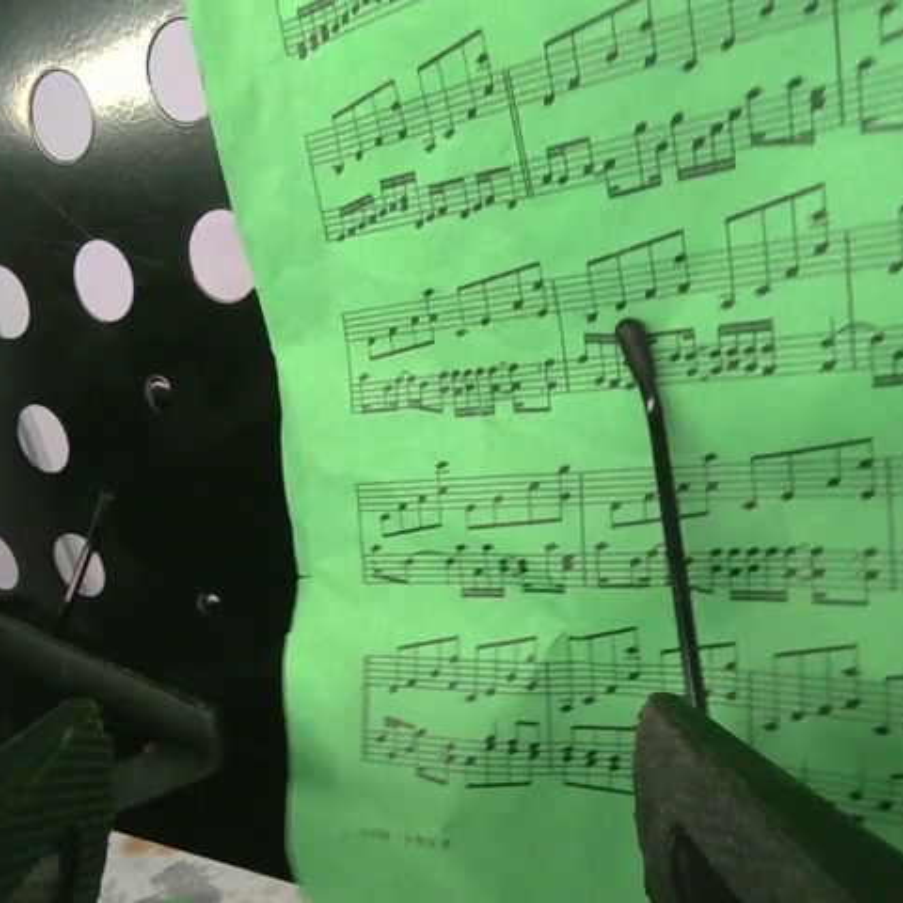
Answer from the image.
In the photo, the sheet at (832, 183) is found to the right of the gripper.
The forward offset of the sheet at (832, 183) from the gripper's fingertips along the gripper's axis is 6.3 cm.
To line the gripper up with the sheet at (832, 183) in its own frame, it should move 7.1 cm to the right and 5.7 cm up.
